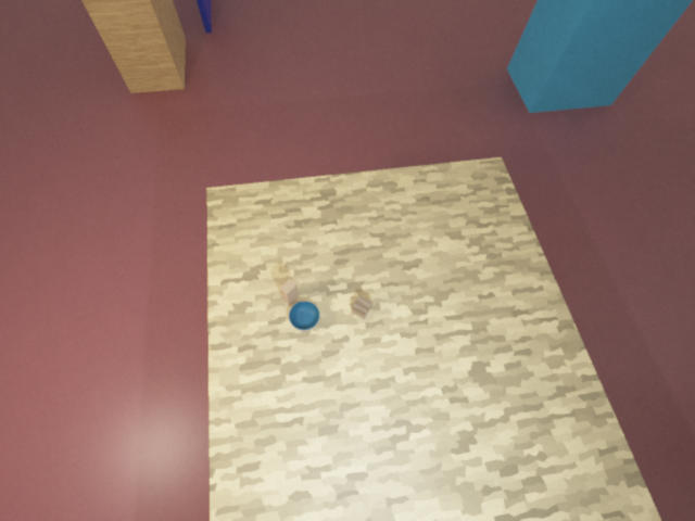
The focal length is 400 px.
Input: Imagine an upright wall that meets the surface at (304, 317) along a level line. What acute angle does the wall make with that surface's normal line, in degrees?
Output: About 0°.
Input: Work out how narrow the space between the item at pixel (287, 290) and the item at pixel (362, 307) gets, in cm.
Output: About 15.7 centimeters.
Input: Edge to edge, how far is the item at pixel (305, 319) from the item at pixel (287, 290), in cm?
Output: About 1.5 centimeters.
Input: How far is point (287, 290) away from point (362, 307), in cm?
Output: About 21.0 centimeters.
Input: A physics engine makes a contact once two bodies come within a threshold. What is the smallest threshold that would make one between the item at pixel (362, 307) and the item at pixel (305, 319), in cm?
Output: About 9.0 centimeters.
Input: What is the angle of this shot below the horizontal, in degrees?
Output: About 63°.
